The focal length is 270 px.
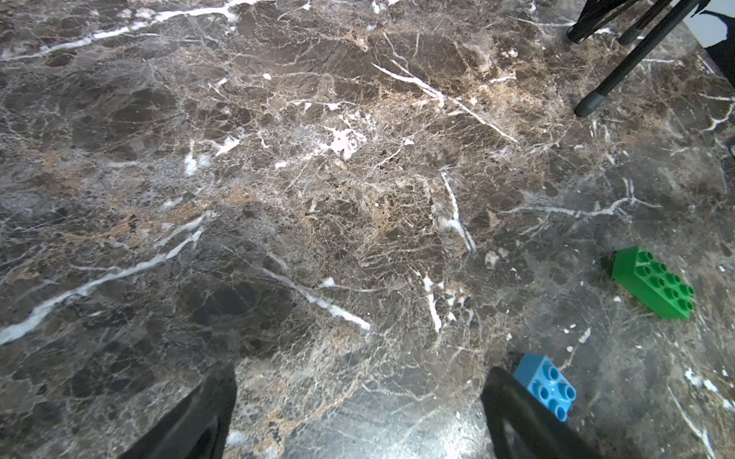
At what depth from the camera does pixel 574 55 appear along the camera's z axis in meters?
0.384

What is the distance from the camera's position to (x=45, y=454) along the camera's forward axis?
0.430 ft

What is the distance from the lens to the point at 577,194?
30.2cm

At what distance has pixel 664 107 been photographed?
0.409m

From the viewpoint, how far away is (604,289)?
0.899 ft

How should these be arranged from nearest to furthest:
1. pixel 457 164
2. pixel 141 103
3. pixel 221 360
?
pixel 221 360 < pixel 141 103 < pixel 457 164

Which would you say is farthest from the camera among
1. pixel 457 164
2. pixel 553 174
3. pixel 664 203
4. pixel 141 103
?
pixel 664 203

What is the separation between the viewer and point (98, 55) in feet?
0.645

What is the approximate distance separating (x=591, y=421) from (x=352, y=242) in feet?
0.757

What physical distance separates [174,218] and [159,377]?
91 mm

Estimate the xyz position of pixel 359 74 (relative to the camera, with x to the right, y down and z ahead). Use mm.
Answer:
(-9, -141, 264)

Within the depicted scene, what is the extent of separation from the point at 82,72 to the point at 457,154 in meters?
0.310

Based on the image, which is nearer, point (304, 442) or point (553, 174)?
point (304, 442)

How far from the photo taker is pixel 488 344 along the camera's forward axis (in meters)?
0.221

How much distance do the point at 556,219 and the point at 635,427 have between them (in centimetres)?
17.0

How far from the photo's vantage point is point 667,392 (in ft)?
0.850

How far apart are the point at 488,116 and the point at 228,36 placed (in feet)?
0.865

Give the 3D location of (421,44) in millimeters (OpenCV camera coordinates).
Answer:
(59, -192, 303)

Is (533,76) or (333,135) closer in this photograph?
(333,135)

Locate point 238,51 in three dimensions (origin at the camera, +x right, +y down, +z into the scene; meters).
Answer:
(-0.114, -0.147, 0.233)

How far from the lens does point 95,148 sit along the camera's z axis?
17.7 centimetres

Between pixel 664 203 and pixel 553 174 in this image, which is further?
pixel 664 203

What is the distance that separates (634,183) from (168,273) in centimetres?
47.4
